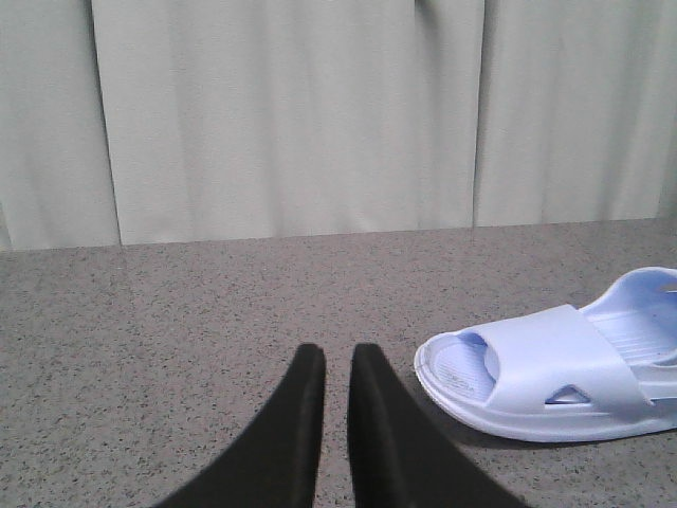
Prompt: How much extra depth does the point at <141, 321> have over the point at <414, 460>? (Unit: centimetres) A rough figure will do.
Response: 40

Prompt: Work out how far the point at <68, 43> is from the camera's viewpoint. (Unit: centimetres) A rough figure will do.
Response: 53

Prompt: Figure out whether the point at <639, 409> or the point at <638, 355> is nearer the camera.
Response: point at <639, 409>

